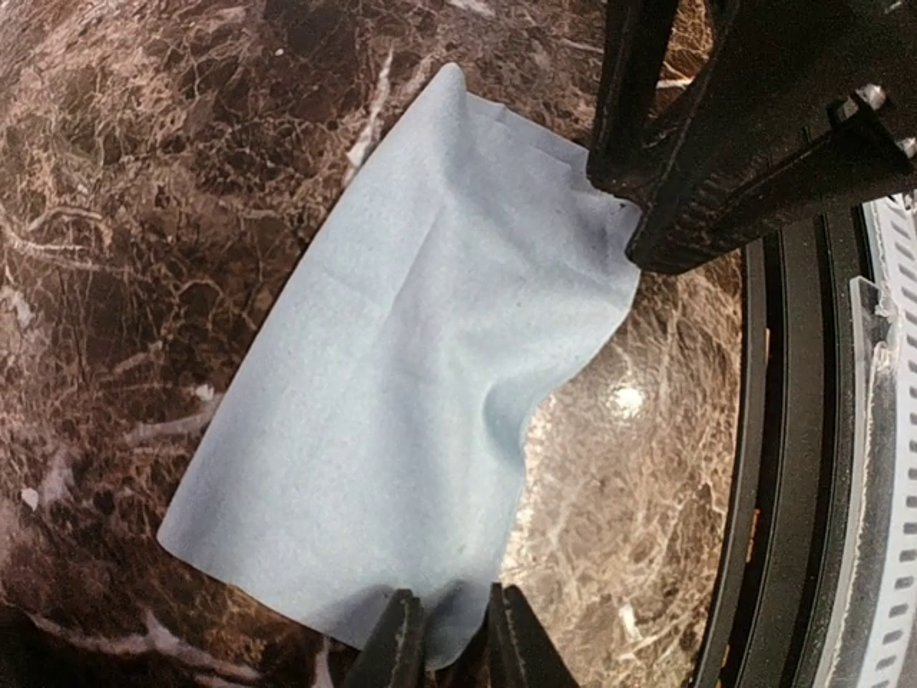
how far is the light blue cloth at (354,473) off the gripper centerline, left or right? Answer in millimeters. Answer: Around 22 millimeters to the left.
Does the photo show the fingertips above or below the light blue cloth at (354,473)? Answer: The fingertips appear below the light blue cloth at (354,473) in the photo.
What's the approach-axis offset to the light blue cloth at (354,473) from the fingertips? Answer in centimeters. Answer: Something like 1.7 centimeters.
